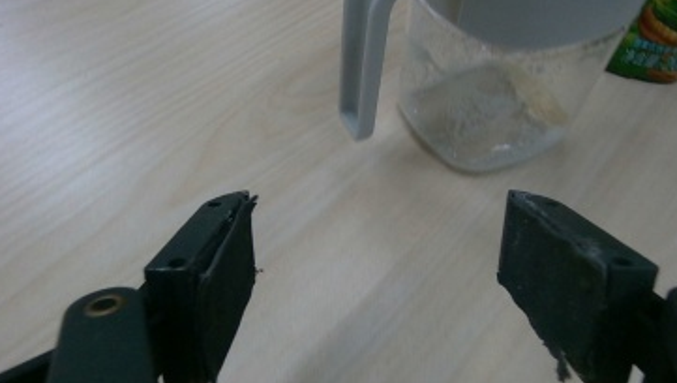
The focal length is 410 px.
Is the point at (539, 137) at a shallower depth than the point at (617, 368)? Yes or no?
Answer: No
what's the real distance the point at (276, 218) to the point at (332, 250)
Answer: 2.9 centimetres
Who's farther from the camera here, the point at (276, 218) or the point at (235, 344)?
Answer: The point at (276, 218)
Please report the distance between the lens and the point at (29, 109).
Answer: 22.6 centimetres
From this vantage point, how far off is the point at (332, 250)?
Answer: 16.8 centimetres
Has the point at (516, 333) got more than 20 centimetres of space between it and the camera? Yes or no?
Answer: No
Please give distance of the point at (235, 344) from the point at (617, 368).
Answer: 11.7 centimetres
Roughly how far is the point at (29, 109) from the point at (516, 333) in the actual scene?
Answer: 26.6 centimetres
